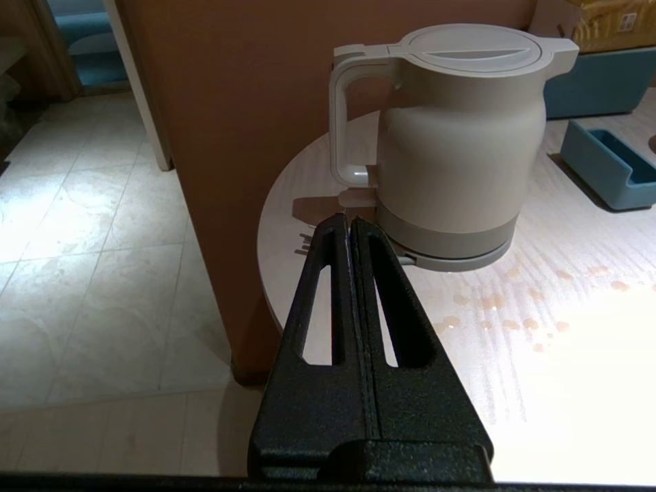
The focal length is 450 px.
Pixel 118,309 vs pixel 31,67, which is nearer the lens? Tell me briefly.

Looks like pixel 118,309.

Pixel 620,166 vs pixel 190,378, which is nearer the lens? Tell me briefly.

Looks like pixel 620,166.

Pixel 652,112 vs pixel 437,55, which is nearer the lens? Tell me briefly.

Looks like pixel 437,55.

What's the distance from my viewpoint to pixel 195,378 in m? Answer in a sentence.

That's 1.25 m.

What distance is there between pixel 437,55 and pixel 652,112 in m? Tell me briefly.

Straight line: 0.50 m.

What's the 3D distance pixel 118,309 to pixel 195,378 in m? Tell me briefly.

Looks like 0.40 m.

